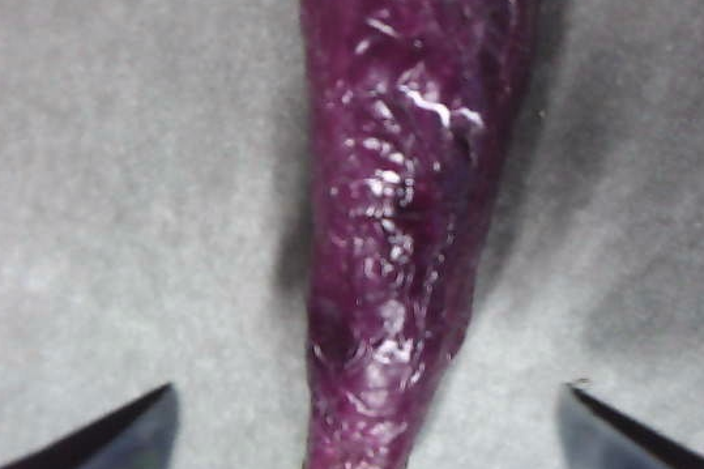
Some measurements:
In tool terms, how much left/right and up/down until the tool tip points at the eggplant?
7 millimeters right, 72 millimeters up
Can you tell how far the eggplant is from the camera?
94 millimeters
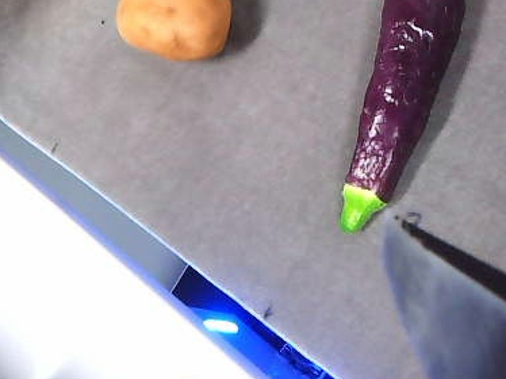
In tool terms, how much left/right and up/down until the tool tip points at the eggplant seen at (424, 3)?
139 millimeters right, 4 millimeters up
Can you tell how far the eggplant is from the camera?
350 millimeters
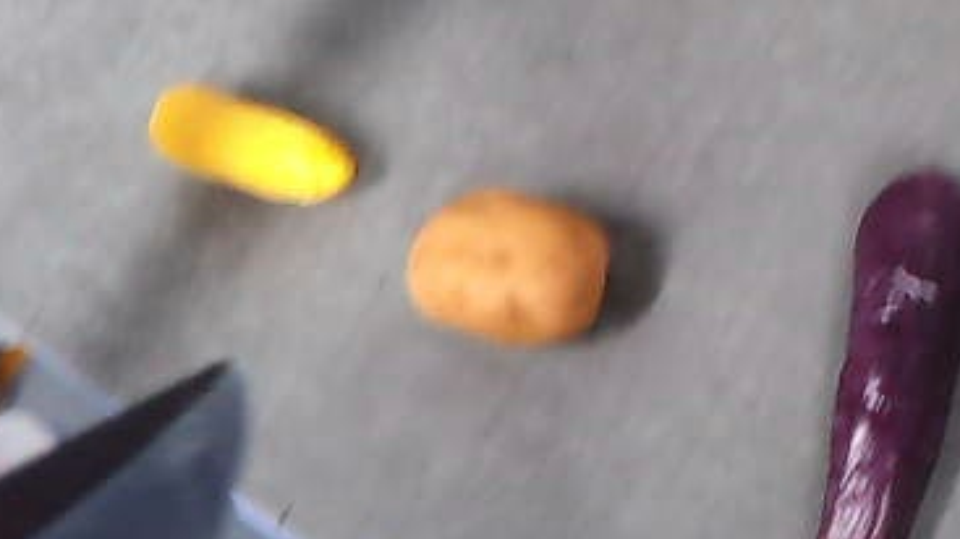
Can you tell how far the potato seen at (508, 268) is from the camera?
460 millimeters
